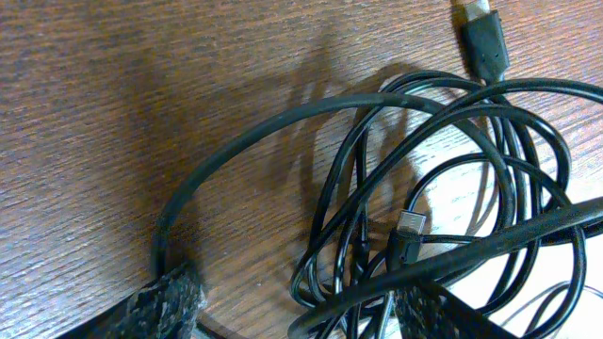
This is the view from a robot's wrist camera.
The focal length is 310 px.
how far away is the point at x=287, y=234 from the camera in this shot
The depth is 10.9 centimetres.
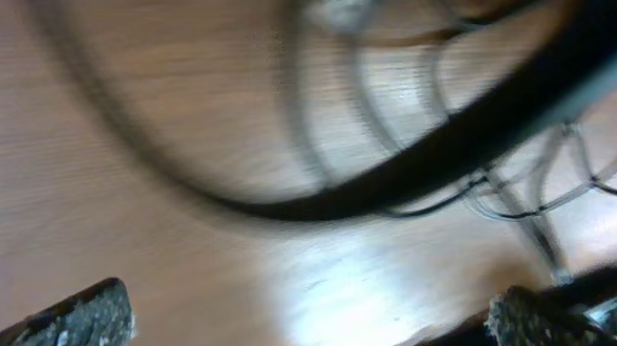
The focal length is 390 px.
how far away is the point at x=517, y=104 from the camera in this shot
The depth is 19.5 centimetres.
